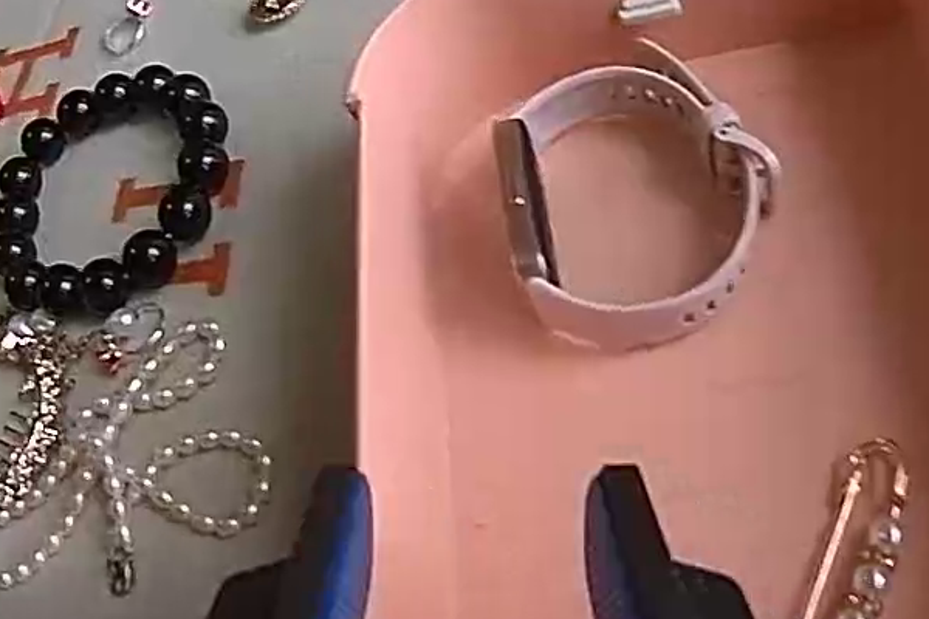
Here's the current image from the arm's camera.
Q: Is the pale pink watch farther from the left or right edge of the photo?
A: Left.
Q: Suppose the left side of the image were blacked out. Would the pale pink watch be hidden?
A: No.
